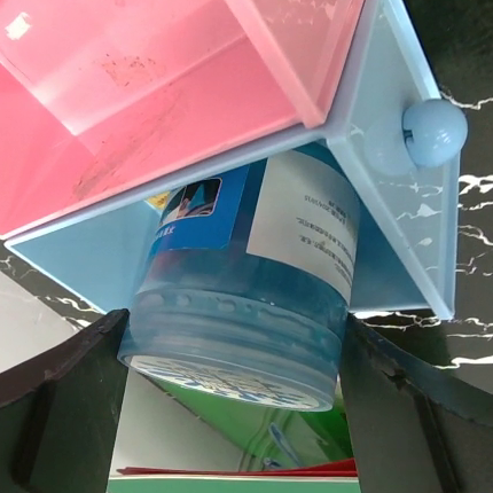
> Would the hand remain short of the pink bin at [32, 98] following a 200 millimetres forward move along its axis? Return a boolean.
false
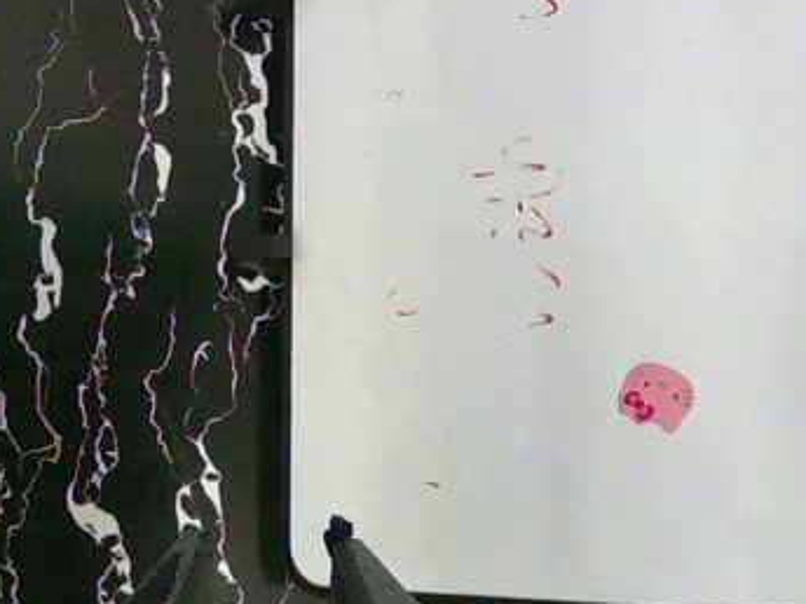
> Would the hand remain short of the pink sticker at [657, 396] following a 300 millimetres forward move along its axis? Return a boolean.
false
